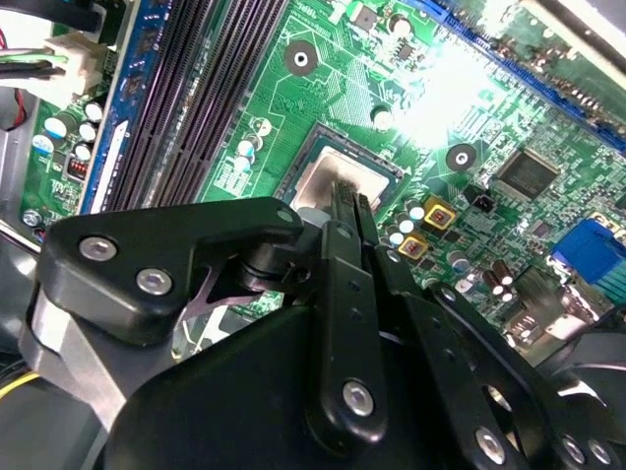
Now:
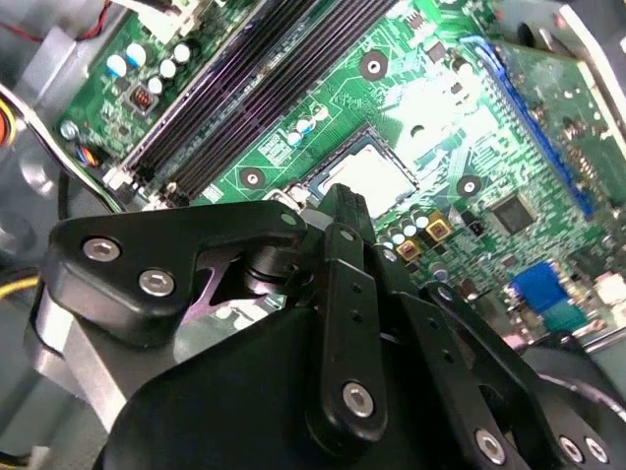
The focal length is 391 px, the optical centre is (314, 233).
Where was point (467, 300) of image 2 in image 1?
[500, 285]
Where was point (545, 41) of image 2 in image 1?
out of view
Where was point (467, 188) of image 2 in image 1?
[459, 160]
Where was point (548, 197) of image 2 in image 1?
[565, 143]
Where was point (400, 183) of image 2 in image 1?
[378, 177]
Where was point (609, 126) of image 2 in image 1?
[570, 43]
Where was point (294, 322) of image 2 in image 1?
on the gripper
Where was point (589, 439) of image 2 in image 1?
on the gripper
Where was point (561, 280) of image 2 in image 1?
[616, 234]
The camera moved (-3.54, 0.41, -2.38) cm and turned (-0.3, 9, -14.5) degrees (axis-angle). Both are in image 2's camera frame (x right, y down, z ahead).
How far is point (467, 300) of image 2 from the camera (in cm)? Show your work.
Match in image 1: (500, 285)
Lens distortion: small
With the camera's turn undone = (500, 285) rotated by (0.3, -9, 14.5) degrees = (413, 315)
Parallax in x = 413 - 467 = -54 px
Pixels from centre = 413 - 314 = 99 px
Depth = (focal length * move right - pixels from centre * move ahead) / parallax = (391 * (-3.54) - 99 * (-2.38)) / (-54) = (-1384.14 - (-235.62)) / (-54) = -1148.52 / (-54) = 21.3 cm
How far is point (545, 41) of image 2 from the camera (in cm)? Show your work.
Match in image 1: out of view, so can't triangulate
Depth: about 11.4 cm
